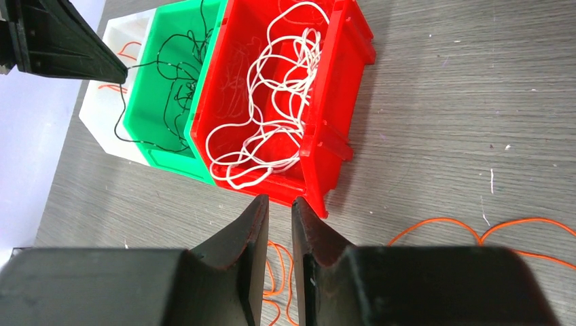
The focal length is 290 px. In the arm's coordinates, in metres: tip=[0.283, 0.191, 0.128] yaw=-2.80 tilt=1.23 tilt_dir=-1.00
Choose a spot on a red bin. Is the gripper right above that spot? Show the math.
Red bin: pixel (308, 180)
Where the gripper would land: (356, 222)
Offset right in the picture ≈ -0.012 m
Offset up in the picture ≈ 0.024 m
Picture right, in the arm's axes = (cos(yaw), sin(yaw)) = (cos(-2.80), sin(-2.80)) = (-0.942, -0.335)
Picture up, in the arm's axes = (-sin(yaw), cos(yaw)) = (0.335, -0.942)
Move = offset right × picture right + offset up × picture up = -0.012 × (-0.942, -0.335) + 0.024 × (0.335, -0.942) = (0.019, -0.019) m
Goal = tip + move = (0.283, 0.191) + (0.019, -0.019) = (0.302, 0.172) m
Length of the move = √(0.019² + (-0.019)²) = 0.027 m
Lined up (within 0.02 m)? 0.027 ≥ 0.02, so no
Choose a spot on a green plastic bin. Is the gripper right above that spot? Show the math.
Green plastic bin: pixel (151, 127)
Where the gripper would land: (356, 222)
Offset right in the picture ≈ -0.236 m
Offset up in the picture ≈ 0.125 m
Picture right, in the arm's axes = (cos(yaw), sin(yaw)) = (cos(-2.80), sin(-2.80)) = (-0.942, -0.335)
Picture up, in the arm's axes = (-sin(yaw), cos(yaw)) = (0.335, -0.942)
Move = offset right × picture right + offset up × picture up = -0.236 × (-0.942, -0.335) + 0.125 × (0.335, -0.942) = (0.264, -0.039) m
Goal = tip + move = (0.283, 0.191) + (0.264, -0.039) = (0.547, 0.152) m
Length of the move = √(0.264² + (-0.039)²) = 0.267 m
Lined up (within 0.02 m)? 0.267 ≥ 0.02, so no
